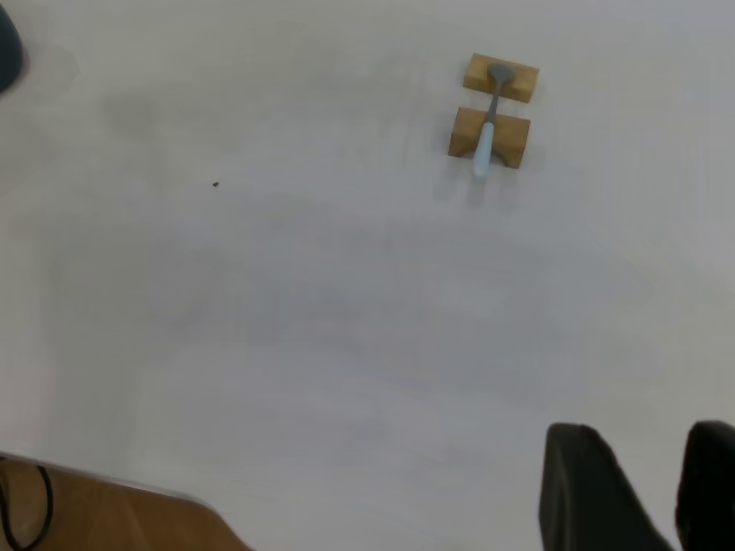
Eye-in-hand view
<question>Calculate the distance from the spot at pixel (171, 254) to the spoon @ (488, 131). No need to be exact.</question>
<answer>26 cm</answer>
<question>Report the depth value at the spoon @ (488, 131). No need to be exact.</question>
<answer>55 cm</answer>
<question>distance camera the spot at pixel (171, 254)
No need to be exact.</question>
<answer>53 cm</answer>
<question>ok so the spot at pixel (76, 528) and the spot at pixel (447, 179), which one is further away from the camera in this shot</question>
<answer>the spot at pixel (447, 179)</answer>
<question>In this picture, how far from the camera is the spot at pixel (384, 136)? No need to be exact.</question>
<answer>59 cm</answer>
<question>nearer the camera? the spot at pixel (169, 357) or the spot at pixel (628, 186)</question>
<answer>the spot at pixel (169, 357)</answer>
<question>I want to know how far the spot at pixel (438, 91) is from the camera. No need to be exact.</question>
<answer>61 cm</answer>
